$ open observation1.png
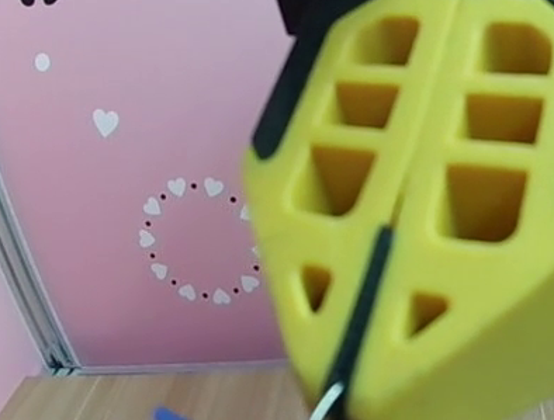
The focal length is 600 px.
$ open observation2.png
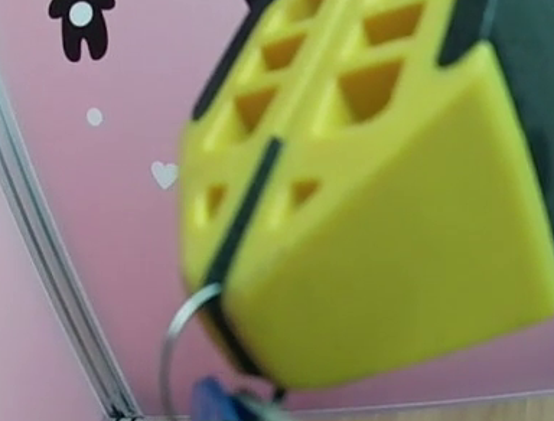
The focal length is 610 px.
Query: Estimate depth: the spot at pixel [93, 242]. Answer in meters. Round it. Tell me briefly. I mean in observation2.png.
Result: Close to 0.80 m.
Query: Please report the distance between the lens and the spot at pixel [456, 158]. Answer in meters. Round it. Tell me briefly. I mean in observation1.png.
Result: About 0.07 m.
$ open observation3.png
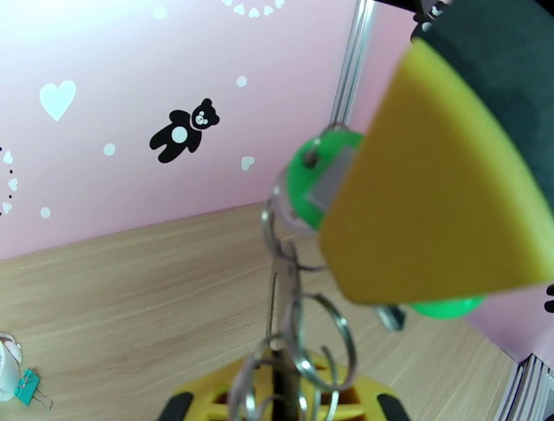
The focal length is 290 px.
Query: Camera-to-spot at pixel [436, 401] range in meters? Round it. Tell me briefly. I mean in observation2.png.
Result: Around 0.71 m.
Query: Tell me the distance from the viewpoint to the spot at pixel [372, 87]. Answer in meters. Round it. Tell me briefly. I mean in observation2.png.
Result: It's roughly 0.07 m from the lens.
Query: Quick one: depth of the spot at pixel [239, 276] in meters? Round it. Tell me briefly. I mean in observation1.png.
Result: About 0.73 m.
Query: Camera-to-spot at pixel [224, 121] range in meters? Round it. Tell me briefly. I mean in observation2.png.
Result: The camera is 0.09 m from the spot at pixel [224, 121].
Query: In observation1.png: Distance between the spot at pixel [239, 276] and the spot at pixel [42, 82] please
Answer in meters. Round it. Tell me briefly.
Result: approx 0.36 m
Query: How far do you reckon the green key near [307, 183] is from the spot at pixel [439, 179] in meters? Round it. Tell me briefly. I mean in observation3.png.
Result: They're about 0.03 m apart.
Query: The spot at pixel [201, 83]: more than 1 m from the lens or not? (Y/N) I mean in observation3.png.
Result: N
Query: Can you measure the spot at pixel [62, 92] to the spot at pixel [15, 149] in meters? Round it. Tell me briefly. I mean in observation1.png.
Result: Best guess: 0.12 m.
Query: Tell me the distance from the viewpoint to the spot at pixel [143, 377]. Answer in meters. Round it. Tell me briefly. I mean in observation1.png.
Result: I'd say 0.71 m.
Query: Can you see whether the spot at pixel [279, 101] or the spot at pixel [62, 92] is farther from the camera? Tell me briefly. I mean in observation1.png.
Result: It's the spot at pixel [62, 92].
